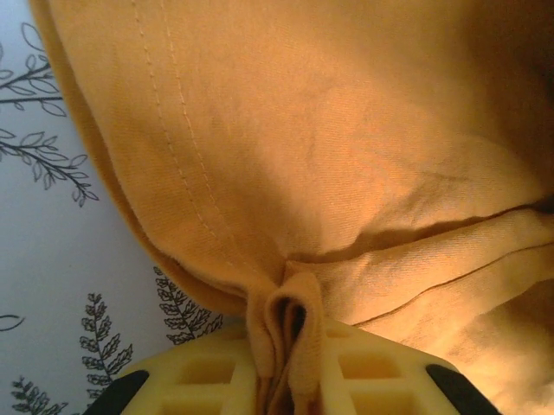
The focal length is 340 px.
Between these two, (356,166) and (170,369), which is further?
(356,166)

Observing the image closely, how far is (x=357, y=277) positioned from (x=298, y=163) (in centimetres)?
3.9

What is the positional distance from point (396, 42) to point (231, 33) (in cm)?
5.5

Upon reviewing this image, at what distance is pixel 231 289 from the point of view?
3.15 inches

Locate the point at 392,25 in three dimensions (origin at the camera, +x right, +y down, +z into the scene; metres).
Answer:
(0.036, -0.058, 0.106)

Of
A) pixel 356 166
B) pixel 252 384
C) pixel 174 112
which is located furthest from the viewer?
pixel 356 166

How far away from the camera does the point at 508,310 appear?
0.139 metres

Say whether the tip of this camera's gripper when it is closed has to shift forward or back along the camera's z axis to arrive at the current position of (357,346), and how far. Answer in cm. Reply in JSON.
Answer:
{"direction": "back", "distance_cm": 2.2}

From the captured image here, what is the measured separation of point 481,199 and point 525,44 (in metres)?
0.061

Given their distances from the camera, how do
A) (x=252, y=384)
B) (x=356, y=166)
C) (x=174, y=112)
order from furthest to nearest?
(x=356, y=166) > (x=174, y=112) > (x=252, y=384)

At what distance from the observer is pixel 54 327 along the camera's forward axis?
0.234 feet

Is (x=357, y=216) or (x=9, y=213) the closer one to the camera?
(x=9, y=213)

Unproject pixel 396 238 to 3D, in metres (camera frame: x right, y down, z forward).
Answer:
(0.038, 0.010, 0.111)

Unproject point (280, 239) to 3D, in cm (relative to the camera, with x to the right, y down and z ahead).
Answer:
(0.0, 0.9, 9.4)

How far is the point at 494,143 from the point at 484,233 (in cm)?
3.5

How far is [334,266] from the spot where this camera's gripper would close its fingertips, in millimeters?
23

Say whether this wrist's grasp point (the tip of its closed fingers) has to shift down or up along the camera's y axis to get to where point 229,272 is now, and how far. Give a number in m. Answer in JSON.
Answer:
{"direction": "up", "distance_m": 0.019}

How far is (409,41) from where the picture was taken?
11.0cm

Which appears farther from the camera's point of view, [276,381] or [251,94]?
[251,94]

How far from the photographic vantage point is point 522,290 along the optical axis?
0.449ft

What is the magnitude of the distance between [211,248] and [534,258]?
13.1 centimetres

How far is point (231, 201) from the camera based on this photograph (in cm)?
8.9

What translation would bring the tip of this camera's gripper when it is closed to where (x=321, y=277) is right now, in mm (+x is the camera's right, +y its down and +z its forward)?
(10, -14, 4)

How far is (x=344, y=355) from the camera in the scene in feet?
0.229

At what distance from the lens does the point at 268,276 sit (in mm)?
90

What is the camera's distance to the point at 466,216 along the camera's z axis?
4.79 inches

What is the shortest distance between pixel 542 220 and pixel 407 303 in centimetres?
7.0
